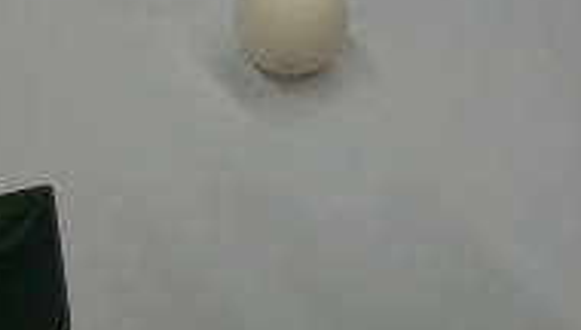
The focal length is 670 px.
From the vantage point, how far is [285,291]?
0.19 m

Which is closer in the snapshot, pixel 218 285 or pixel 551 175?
pixel 218 285

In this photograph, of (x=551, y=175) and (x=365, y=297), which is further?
(x=551, y=175)

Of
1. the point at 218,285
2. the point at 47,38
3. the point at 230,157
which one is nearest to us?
the point at 218,285

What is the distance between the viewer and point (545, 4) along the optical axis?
0.926ft

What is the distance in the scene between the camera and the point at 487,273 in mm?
202

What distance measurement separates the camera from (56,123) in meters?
0.23

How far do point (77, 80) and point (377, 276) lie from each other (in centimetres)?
12.5

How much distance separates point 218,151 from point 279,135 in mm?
22

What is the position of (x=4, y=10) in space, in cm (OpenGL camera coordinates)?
(-10.7, 5.8, -25.6)

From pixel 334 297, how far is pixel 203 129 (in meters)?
0.07

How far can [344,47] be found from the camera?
0.26m

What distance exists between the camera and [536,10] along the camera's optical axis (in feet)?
0.92

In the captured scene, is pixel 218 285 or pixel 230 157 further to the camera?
pixel 230 157

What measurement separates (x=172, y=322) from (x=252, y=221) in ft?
0.13

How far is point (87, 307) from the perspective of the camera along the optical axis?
0.19 meters

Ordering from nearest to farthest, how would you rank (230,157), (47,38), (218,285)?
(218,285) → (230,157) → (47,38)

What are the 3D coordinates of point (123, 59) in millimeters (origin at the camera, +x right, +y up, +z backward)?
(-60, 38, -246)

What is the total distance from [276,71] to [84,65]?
6.9 centimetres

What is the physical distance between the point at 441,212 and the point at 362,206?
26 mm

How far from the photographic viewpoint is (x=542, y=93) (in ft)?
0.82

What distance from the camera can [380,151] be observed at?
228 millimetres

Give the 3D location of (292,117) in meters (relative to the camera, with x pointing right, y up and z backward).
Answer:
(0.001, 0.017, -0.234)
